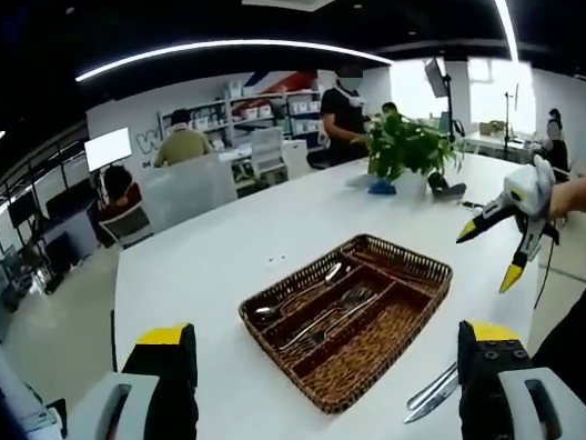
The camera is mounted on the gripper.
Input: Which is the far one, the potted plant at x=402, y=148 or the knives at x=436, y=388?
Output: The potted plant.
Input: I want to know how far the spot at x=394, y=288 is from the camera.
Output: 39.3 centimetres.
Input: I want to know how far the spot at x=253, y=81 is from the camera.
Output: 495.6 centimetres.
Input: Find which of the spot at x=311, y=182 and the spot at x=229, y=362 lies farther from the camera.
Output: The spot at x=311, y=182.
